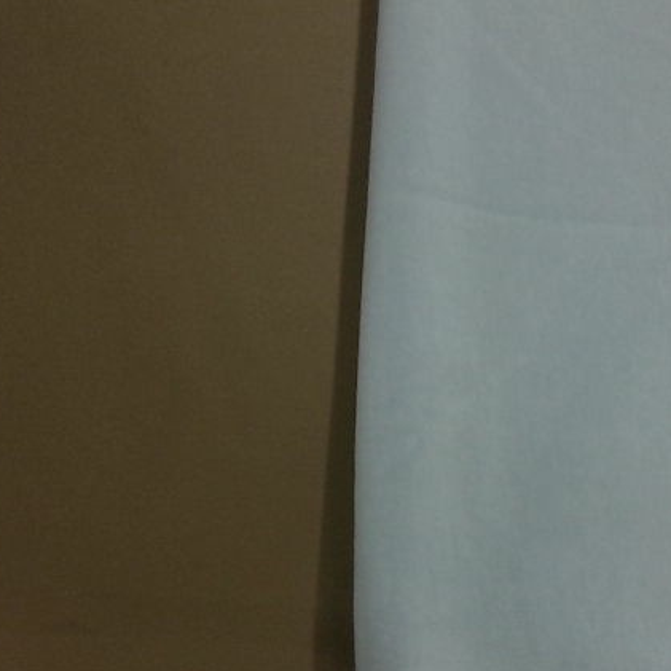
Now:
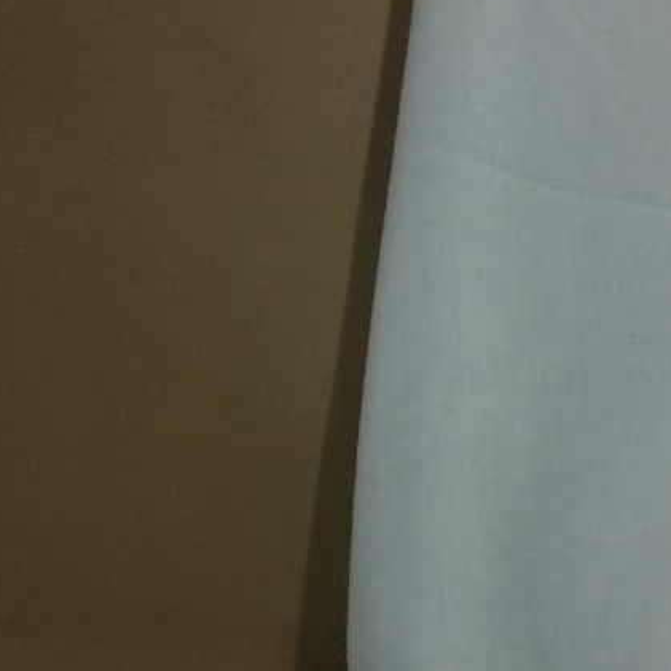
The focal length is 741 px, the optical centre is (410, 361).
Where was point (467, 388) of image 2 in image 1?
[451, 395]
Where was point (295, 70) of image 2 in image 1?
[281, 128]
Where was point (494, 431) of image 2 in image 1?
[477, 431]
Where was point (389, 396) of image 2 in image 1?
[384, 407]
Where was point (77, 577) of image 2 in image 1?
[125, 585]
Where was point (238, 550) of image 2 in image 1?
[262, 551]
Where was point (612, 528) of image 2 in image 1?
[586, 507]
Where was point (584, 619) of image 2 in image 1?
[566, 588]
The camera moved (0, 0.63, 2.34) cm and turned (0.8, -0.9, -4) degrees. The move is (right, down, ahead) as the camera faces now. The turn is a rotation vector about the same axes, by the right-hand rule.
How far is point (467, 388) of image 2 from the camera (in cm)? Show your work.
Same point in image 1: (451, 395)
Lens distortion: small
Without the rotation = (451, 395) rotated by (-0.8, 0.9, 4) degrees = (460, 409)
Shift in y = 409 - 388 = 21 px
Pixels from centre = 409 - 361 = 48 px
Depth = (focal length × move down - pixels from centre × move ahead) / shift = (741 × 0.63 - 48 × 2.34) / 21 = (466.83 - 112.32) / 21 = 354.51 / 21 = 16.9 cm
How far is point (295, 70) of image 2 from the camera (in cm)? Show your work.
Same point in image 1: (281, 128)
Lens distortion: small
Without the rotation = (281, 128) rotated by (-0.8, 0.9, 4) degrees = (310, 132)
Shift in y = 132 - 70 = 62 px
Pixels from centre = 132 - 361 = -229 px
Depth = (focal length × move down - pixels from centre × move ahead) / shift = (741 × 0.63 - (-229) × 2.34) / 62 = (466.83 - (-535.86)) / 62 = 1002.69 / 62 = 16.2 cm
